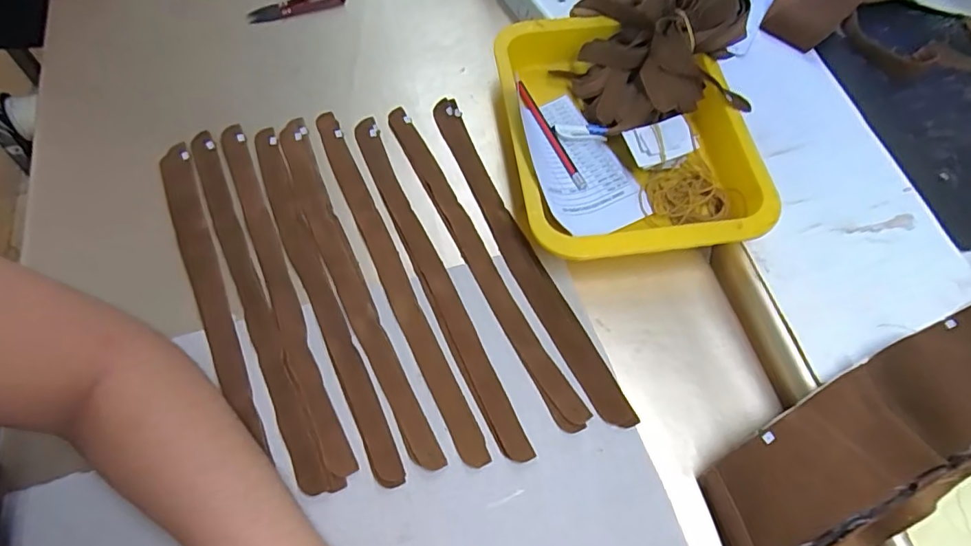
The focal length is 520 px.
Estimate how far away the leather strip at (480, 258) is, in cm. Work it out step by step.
Endpoints: (388, 115), (580, 429)
Actual size: about 30.1 cm
Size in pixels = sqrt((580 - 388)^2 + (429 - 115)^2) = 368 px
Distance = focal length * actual size / size in pixels = 520 * 30.1 / 368 = 42.5 cm
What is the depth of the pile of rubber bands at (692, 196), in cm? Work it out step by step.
Endpoints: (645, 193), (725, 193)
Actual size: about 6.9 cm
Size in pixels = 725 - 645 = 80 px
Distance = focal length * actual size / size in pixels = 520 * 6.9 / 80 = 44.9 cm
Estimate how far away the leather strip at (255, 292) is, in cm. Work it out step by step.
Endpoints: (209, 136), (328, 491)
Actual size: about 28.4 cm
Size in pixels = sqrt((328 - 209)^2 + (491 - 136)^2) = 374 px
Distance = focal length * actual size / size in pixels = 520 * 28.4 / 374 = 39.5 cm
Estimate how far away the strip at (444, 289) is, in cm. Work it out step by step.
Endpoints: (359, 125), (522, 462)
Actual size: about 29.8 cm
Size in pixels = sqrt((522 - 359)^2 + (462 - 125)^2) = 374 px
Distance = focal length * actual size / size in pixels = 520 * 29.8 / 374 = 41.4 cm
